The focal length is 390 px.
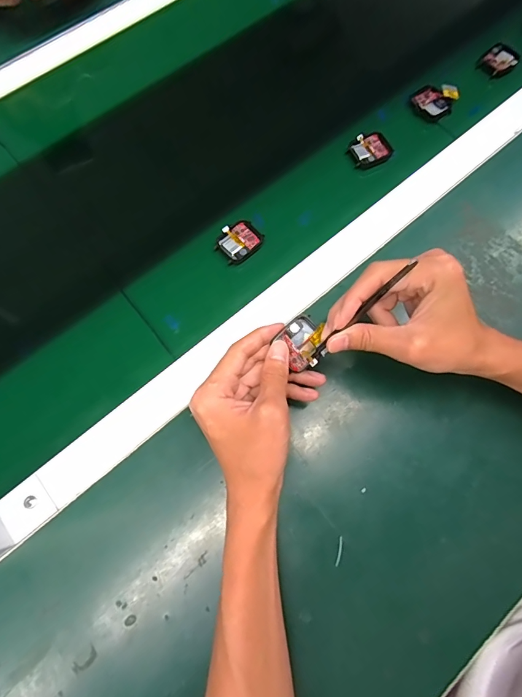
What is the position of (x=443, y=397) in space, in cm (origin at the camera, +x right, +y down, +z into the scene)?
(16.6, 4.5, 35.1)

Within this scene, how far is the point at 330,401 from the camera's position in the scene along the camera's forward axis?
14.09 inches

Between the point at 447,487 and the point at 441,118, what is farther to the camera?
the point at 441,118

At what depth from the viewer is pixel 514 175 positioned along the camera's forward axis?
43.1cm

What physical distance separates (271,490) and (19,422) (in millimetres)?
273

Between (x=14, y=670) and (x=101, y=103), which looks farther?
(x=101, y=103)

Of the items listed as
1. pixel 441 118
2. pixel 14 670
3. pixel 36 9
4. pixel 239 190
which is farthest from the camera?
pixel 239 190

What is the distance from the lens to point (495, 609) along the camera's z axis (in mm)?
314

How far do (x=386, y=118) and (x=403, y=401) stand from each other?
338 millimetres

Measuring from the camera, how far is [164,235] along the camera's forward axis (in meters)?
1.534

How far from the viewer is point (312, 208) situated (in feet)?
1.381

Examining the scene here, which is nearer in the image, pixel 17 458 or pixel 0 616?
pixel 0 616

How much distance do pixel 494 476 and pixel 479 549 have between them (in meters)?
0.062

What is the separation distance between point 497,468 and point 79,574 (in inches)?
14.17

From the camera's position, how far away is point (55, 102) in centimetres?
58.9

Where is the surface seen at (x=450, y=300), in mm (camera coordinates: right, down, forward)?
(135, -34, 275)

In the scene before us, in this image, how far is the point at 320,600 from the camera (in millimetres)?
308

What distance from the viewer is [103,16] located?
0.525m

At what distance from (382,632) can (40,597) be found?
0.271 meters

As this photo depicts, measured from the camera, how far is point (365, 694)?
0.951 ft

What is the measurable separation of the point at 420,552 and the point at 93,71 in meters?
0.736

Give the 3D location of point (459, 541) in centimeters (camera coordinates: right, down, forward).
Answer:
(16.5, 16.1, 32.2)

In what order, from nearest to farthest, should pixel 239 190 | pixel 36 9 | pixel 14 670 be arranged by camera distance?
pixel 14 670 < pixel 36 9 < pixel 239 190
